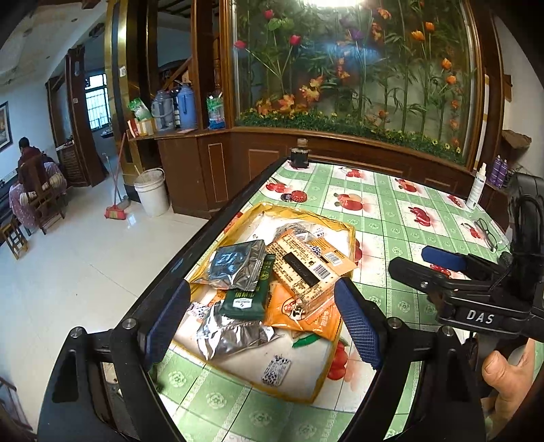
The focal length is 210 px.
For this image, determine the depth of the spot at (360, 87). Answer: Depth: 39.8 inches.
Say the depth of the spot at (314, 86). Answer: Somewhere near 42.6 inches.
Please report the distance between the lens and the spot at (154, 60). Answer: The camera is 56.0 inches from the spot at (154, 60).
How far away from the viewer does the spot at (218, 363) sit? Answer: 7.5 inches from the camera.
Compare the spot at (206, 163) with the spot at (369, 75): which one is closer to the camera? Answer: That would be the spot at (369, 75).
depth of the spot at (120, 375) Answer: Its depth is about 1.6 inches.
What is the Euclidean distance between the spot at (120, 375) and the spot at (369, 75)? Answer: approx 59.1 inches
